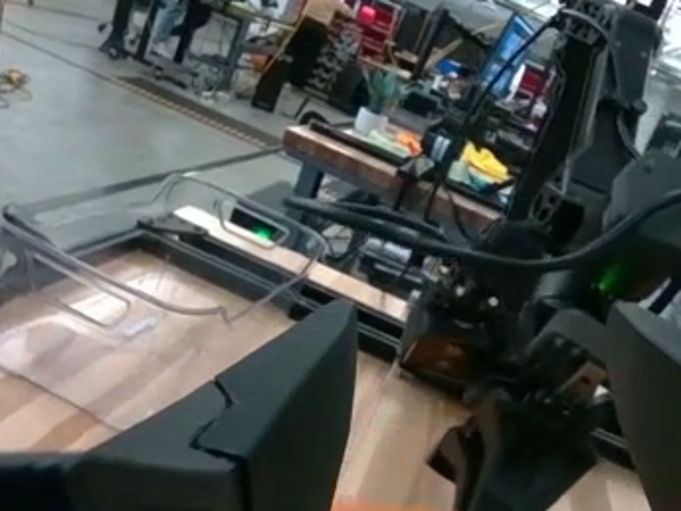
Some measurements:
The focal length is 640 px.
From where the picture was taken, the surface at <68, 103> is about 4.07 m away.
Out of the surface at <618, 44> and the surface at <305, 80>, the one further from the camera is the surface at <305, 80>.
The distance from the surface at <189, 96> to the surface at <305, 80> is 0.90 m.
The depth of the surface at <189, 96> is 5.10 m.
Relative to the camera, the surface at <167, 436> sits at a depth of 0.07 m.
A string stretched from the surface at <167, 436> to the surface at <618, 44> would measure 0.48 m.
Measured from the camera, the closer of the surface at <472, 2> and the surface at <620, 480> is the surface at <620, 480>.
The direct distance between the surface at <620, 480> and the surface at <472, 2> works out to 4.80 m.
